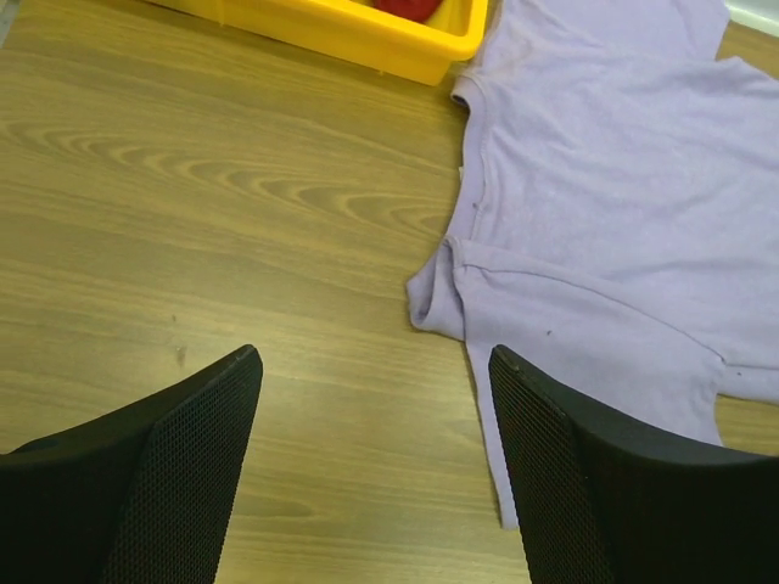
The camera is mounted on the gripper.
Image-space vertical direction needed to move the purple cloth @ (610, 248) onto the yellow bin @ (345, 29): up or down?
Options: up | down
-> up
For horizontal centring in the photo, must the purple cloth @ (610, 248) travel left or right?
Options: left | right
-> left
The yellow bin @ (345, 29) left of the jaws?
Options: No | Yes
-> Yes
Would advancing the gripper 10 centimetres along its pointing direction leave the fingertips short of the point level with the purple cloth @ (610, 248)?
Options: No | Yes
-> Yes
